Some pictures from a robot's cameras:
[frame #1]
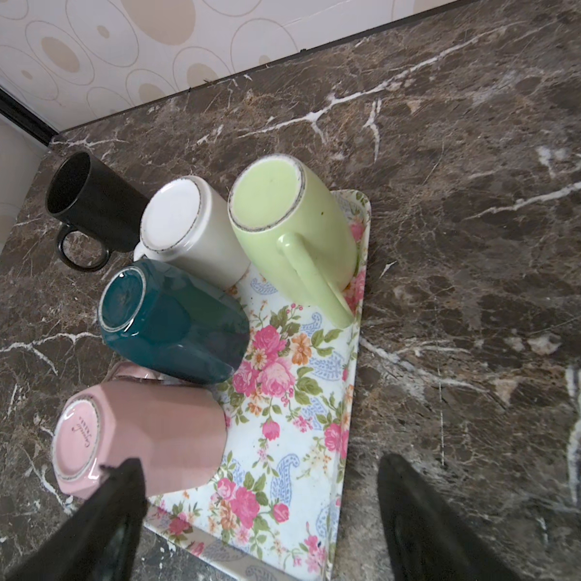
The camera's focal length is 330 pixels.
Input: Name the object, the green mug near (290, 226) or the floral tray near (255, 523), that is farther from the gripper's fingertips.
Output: floral tray
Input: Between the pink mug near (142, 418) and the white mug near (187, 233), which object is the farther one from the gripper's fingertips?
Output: white mug
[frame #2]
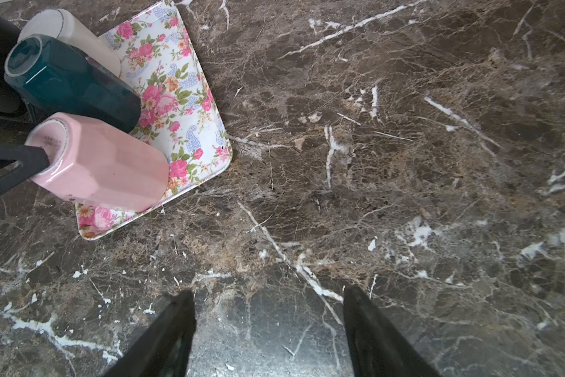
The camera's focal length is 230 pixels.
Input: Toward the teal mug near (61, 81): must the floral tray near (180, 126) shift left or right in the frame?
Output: left
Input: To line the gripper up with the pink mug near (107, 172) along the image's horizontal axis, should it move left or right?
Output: left
